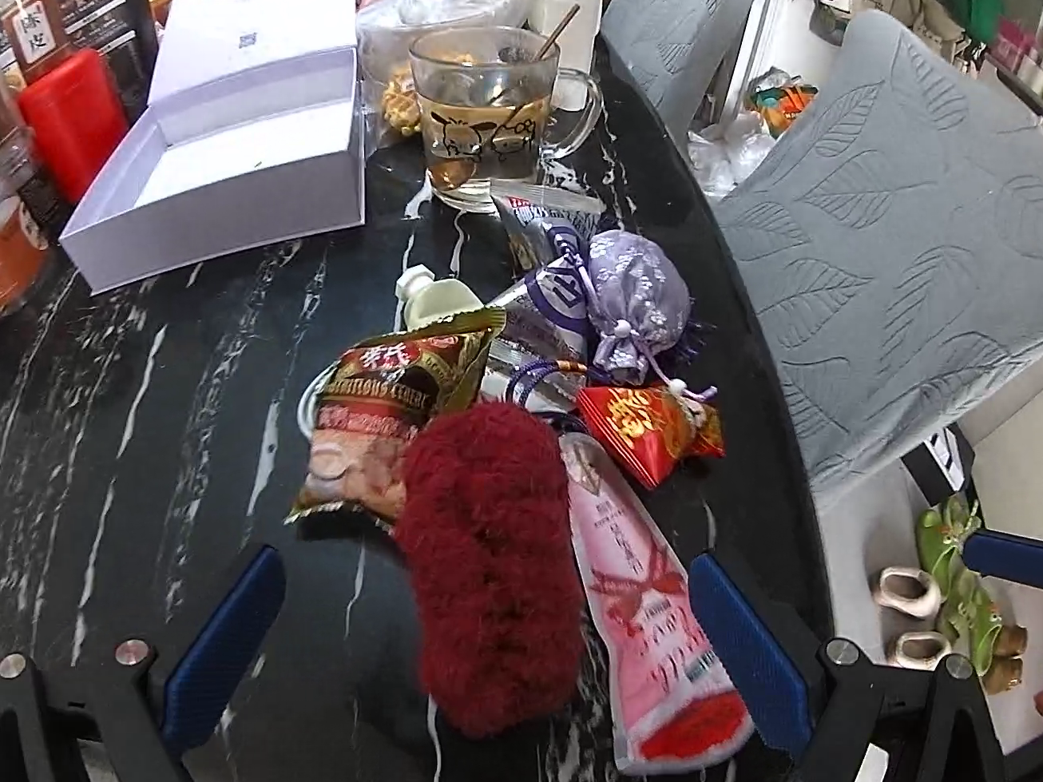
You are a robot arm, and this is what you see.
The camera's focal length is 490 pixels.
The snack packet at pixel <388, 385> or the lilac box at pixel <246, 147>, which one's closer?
the snack packet
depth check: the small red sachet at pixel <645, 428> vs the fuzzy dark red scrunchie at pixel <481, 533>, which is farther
the small red sachet
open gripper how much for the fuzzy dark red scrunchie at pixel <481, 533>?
4.6 centimetres
